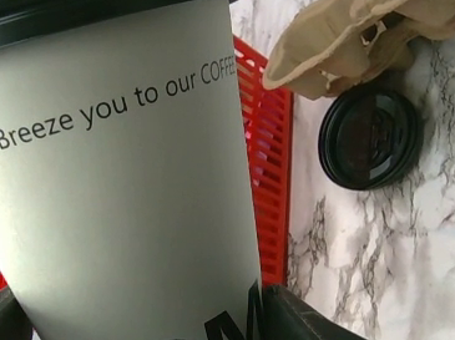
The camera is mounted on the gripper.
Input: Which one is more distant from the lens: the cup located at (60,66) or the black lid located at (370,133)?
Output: The black lid
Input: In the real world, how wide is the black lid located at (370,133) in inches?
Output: 3.7 inches
